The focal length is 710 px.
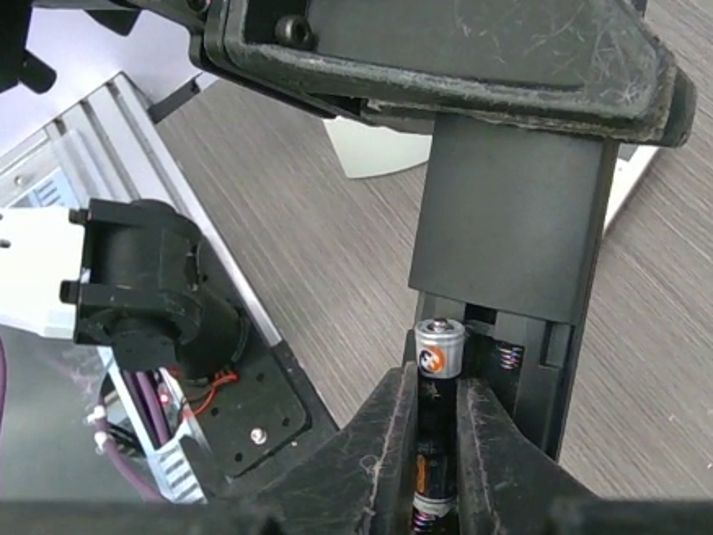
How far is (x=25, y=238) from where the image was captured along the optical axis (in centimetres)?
40.3

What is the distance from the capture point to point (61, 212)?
1.359 feet

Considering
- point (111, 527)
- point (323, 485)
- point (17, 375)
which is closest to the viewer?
point (111, 527)

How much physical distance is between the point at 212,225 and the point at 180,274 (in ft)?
0.56

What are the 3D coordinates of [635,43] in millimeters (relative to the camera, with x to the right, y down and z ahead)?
(47, -38, 116)

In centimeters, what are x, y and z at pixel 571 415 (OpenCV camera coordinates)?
(13.4, 9.2, 42.3)

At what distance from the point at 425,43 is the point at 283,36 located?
2.8 cm

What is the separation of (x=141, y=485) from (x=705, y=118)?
47.3 centimetres

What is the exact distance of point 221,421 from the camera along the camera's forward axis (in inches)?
19.67

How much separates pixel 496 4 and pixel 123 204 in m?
0.34

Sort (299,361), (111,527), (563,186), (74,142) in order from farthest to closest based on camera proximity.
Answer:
(74,142) → (299,361) → (563,186) → (111,527)

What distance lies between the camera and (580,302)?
0.429ft

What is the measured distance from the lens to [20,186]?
69.2 cm

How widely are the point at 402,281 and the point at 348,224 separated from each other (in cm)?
6.8

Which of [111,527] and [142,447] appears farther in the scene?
[142,447]

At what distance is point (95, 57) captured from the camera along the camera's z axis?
2.257ft

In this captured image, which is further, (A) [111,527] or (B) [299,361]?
(B) [299,361]

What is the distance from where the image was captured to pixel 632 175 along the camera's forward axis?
45.4cm

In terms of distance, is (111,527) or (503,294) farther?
(503,294)

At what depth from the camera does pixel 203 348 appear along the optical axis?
474 millimetres

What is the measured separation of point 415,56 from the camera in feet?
0.45

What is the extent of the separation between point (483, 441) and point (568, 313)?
0.04 meters

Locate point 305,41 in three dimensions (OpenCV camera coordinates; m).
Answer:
(-0.010, -0.045, 0.147)
